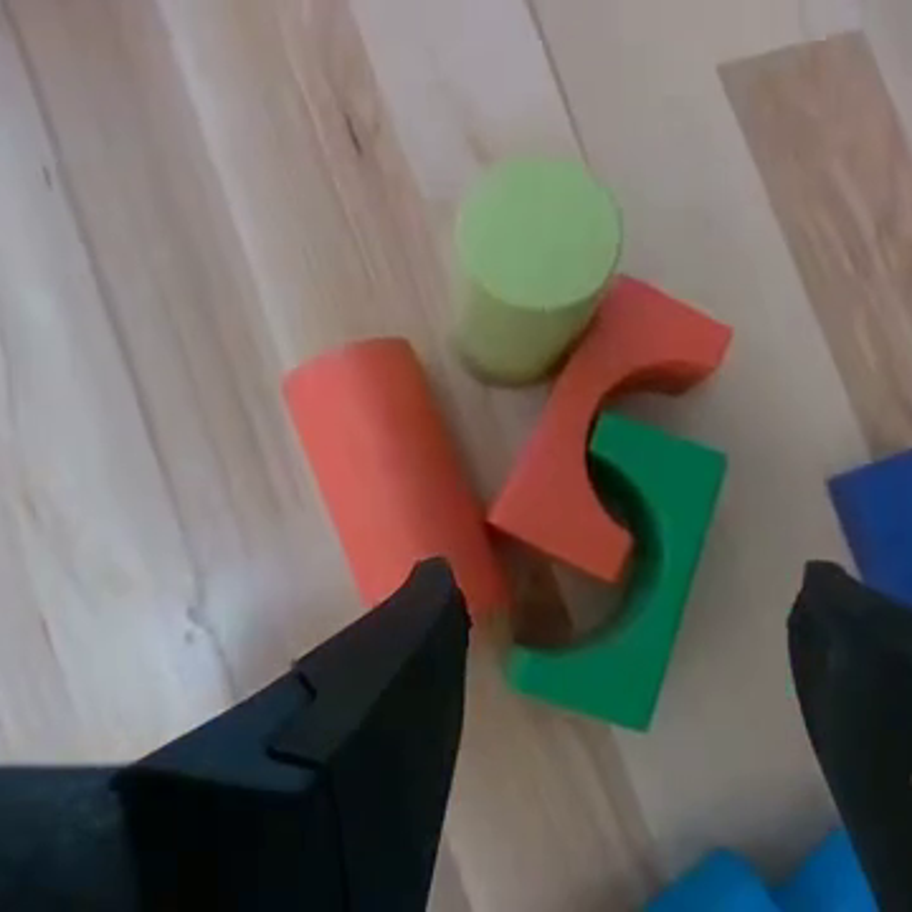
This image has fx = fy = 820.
Q: Across, is the light green cylinder bigger than 0.01 m? Reply YES or NO.
A: YES
Q: distance from camera to the light green cylinder?
A: It's roughly 0.144 m from the lens.
